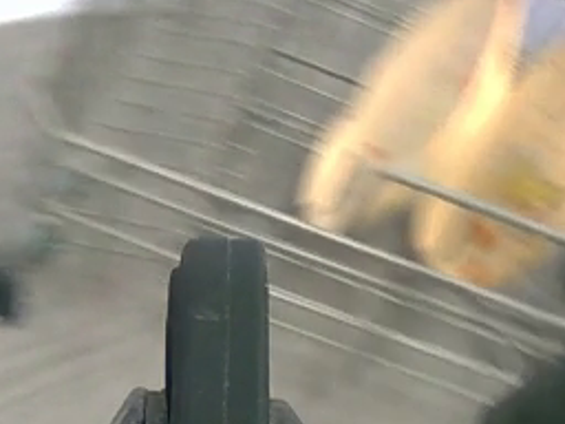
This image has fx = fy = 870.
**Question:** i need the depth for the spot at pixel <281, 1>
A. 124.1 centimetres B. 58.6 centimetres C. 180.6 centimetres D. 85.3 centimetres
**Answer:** D

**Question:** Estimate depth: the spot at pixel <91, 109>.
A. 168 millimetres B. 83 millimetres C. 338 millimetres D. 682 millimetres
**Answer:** D

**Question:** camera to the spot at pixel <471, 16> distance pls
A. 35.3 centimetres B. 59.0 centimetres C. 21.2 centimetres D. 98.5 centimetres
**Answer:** B

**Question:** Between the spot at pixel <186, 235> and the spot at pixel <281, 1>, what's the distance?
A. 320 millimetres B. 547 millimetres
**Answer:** A

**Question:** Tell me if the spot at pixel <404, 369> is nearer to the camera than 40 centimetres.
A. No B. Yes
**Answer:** A

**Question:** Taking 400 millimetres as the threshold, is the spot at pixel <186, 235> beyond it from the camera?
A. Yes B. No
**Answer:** A

